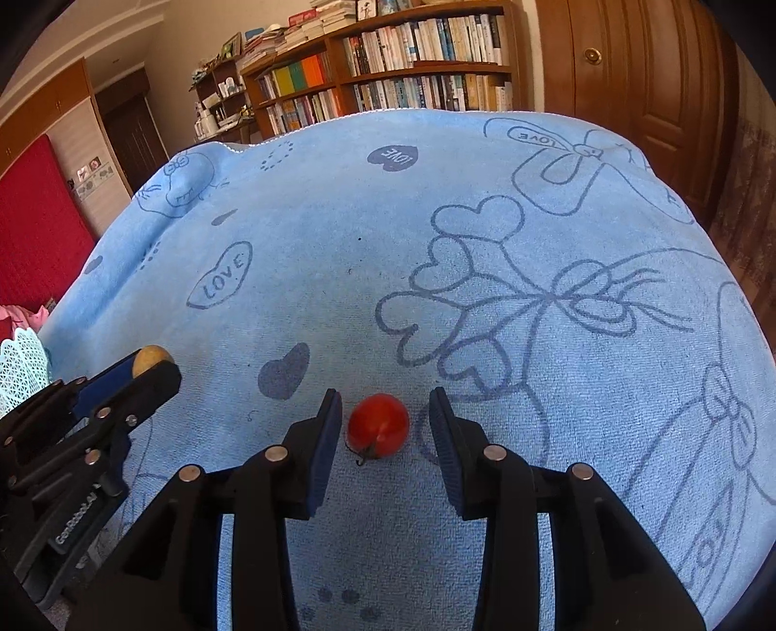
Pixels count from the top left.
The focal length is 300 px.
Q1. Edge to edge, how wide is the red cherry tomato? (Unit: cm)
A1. 2.8 cm

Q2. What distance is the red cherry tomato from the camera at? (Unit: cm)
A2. 11.2 cm

